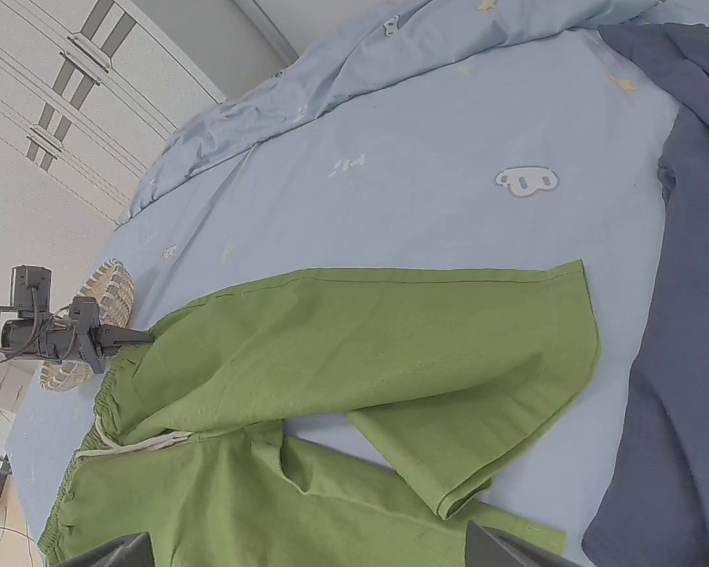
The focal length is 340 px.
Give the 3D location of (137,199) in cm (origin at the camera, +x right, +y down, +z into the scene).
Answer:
(-73.6, -32.9, 104.8)

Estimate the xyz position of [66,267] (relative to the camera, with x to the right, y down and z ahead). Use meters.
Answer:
(-2.092, -0.240, 1.989)

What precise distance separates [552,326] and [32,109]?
7.627 ft

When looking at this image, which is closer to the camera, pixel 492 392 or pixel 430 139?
pixel 492 392

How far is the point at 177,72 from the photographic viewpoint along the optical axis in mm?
1147

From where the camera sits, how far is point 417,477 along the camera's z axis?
14.7 cm

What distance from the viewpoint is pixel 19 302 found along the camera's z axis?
29.9 cm

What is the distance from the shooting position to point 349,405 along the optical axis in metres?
0.187

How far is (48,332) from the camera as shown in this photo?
0.311m

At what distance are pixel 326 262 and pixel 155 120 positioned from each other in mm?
1517

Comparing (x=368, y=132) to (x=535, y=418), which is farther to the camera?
(x=368, y=132)

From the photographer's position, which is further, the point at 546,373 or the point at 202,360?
the point at 202,360

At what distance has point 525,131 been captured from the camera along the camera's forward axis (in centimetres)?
32.0

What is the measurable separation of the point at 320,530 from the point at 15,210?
2.841m

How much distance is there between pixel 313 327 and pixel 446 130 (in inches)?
10.94

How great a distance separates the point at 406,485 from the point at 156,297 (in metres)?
0.513

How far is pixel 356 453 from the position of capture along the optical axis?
19.5 cm

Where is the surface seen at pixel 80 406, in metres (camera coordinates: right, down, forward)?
(-0.492, 0.197, 0.454)

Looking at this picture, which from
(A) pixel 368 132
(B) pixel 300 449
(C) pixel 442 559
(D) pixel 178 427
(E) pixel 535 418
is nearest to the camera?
(C) pixel 442 559

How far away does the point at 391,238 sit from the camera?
31.3cm

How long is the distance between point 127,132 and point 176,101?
1.272 feet

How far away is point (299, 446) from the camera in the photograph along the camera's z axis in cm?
20.6

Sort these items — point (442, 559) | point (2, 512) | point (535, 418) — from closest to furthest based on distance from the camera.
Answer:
point (442, 559) → point (535, 418) → point (2, 512)
